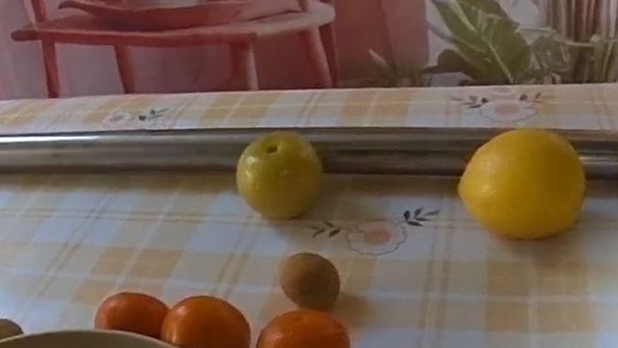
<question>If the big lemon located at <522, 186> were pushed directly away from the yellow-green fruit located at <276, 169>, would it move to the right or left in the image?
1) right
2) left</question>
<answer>1) right</answer>
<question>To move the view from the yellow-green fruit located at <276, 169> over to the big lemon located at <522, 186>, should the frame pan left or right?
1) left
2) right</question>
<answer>2) right</answer>
